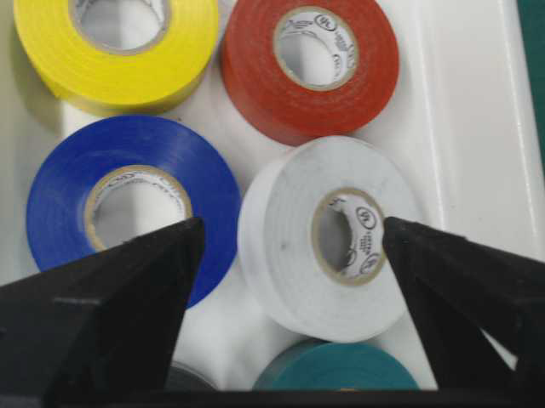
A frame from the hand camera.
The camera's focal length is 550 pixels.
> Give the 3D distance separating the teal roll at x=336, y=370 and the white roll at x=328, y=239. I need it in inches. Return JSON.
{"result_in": 2.1}
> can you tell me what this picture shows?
several rolls of coloured tape, including yellow, red, blue, white and teal, sit in a pale container with two dark gripper fingers reaching in over them.
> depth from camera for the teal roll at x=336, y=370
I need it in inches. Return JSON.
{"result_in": 8.2}
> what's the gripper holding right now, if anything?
nothing gripped, fingers open around the white roll
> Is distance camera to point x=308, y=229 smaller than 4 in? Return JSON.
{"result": false}
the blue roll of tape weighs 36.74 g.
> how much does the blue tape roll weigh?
the blue tape roll weighs 36.74 g.
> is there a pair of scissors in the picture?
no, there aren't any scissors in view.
